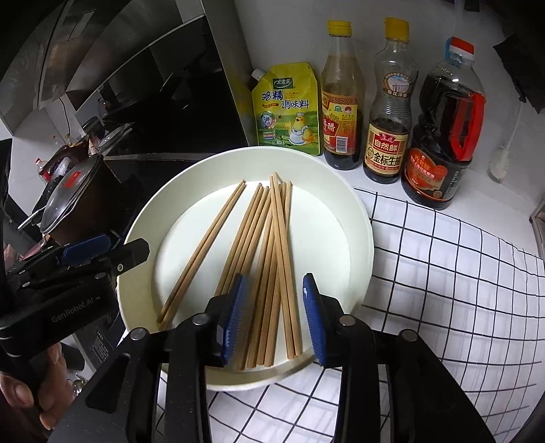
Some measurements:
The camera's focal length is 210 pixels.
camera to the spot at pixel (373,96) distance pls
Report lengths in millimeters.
228
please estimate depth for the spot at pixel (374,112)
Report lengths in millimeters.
230
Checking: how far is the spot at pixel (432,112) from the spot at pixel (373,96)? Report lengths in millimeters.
91
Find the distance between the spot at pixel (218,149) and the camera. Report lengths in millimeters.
406
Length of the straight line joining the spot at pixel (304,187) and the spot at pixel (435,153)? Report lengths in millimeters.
191
